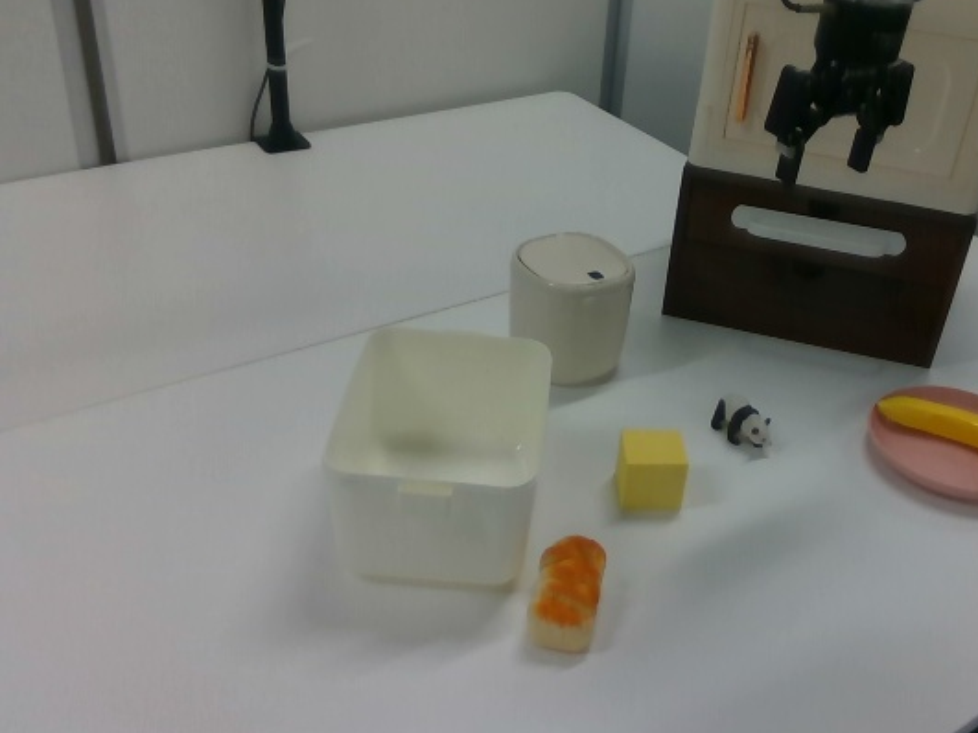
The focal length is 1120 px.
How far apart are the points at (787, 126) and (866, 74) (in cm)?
9.2
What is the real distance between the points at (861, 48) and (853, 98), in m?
0.061
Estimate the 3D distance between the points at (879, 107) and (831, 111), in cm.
6.0
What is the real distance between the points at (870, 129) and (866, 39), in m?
0.122
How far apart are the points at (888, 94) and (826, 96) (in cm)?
9.3
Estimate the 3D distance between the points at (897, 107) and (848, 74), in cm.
8.4
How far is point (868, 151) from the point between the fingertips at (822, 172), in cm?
4.9
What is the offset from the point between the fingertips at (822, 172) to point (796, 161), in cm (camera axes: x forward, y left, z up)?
-4.3, 3.2, 0.2
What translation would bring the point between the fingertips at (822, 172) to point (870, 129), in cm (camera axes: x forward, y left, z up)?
-0.2, -4.5, 3.9
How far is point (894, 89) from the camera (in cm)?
103.8
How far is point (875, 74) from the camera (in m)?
1.006
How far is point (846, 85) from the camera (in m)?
0.987
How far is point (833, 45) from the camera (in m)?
0.964
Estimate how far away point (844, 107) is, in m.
1.007
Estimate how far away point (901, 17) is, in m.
0.947
